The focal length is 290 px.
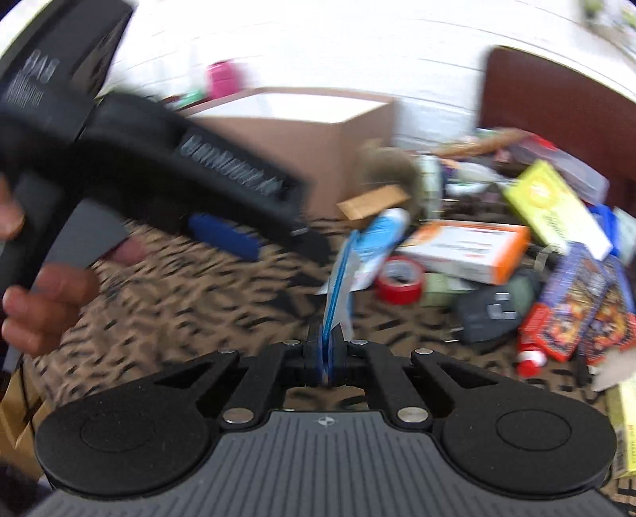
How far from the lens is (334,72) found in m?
0.484

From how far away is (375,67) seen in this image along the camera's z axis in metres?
0.449

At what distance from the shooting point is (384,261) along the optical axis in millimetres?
282

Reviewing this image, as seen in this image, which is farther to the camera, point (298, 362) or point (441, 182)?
point (441, 182)

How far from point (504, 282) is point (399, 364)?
0.185 meters

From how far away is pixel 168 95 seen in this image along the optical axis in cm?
66.7

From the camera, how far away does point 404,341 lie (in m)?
0.230

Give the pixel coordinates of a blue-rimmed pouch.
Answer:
(338, 286)

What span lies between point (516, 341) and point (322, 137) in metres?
0.276

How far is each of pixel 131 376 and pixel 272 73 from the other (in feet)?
1.941

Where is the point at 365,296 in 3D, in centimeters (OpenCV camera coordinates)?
(3.5, 3.5, 26.7)

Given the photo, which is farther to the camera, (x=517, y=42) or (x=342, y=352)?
(x=517, y=42)

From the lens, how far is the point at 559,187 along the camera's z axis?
22.7 centimetres

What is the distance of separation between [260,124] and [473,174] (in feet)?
0.842

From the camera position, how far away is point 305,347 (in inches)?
4.09

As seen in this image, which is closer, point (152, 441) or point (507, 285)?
point (152, 441)

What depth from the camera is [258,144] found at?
336 millimetres

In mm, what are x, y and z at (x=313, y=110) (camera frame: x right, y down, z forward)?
(-26, -294, 544)
